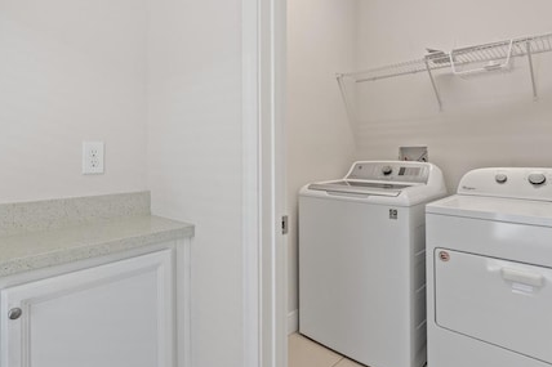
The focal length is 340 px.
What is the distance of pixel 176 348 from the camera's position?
1166mm

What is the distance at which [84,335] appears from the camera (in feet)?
3.09

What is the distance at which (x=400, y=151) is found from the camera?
7.94 ft

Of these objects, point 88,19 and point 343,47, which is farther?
point 343,47

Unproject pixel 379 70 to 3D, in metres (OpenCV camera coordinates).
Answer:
(0.72, -0.80, 2.36)

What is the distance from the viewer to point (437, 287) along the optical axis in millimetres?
1590

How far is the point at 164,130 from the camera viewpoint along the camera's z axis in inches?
50.0

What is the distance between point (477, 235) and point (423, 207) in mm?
332

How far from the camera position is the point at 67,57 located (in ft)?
3.72

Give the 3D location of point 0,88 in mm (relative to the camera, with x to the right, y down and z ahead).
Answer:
(-882, -306, 997)

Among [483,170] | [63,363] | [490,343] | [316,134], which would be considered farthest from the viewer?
[316,134]

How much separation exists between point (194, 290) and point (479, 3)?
90.9 inches

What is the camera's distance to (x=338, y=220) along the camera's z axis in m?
1.88

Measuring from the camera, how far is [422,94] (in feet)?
7.56

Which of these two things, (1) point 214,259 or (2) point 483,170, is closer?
(1) point 214,259

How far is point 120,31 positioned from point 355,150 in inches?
73.1

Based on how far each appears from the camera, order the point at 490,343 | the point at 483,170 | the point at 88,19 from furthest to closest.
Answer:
the point at 483,170, the point at 490,343, the point at 88,19

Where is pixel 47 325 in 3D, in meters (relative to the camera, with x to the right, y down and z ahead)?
(-0.60, 0.37, 0.87)

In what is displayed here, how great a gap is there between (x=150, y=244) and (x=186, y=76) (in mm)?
584

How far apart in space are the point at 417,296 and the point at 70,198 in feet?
5.25

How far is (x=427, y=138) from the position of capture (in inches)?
90.9

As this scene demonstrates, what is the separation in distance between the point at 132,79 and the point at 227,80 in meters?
0.54

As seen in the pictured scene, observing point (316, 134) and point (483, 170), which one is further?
point (316, 134)
